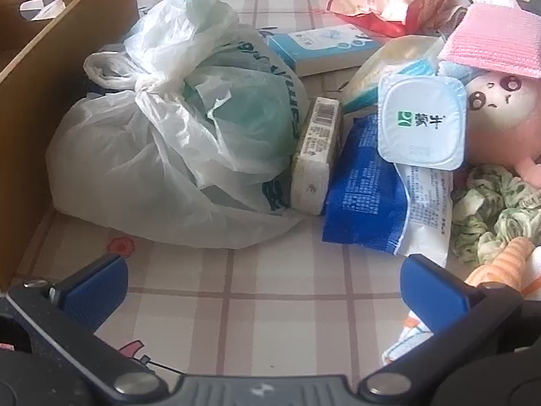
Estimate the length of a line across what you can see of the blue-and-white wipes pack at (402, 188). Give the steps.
True span ~ 8.2 cm
Edge pixels: (333, 174), (450, 198)
Span in pixels = sqrt((450 - 333)**2 + (198 - 174)**2) = 119 px
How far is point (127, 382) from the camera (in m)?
0.057
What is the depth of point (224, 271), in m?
0.283
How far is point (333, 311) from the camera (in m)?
0.257
